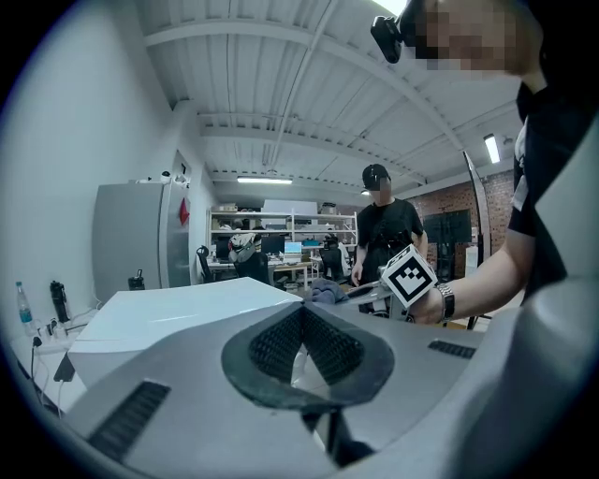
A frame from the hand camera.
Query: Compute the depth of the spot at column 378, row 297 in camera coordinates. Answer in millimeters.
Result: 211 mm.
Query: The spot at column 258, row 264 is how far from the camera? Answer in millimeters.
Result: 1538 mm.
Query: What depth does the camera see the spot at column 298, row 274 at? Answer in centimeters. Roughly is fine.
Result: 349 cm.
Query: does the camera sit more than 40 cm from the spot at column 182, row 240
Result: Yes.
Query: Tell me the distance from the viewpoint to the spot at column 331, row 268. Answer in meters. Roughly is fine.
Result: 2.53 m.
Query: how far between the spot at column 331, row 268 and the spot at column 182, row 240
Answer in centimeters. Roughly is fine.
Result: 228 cm.
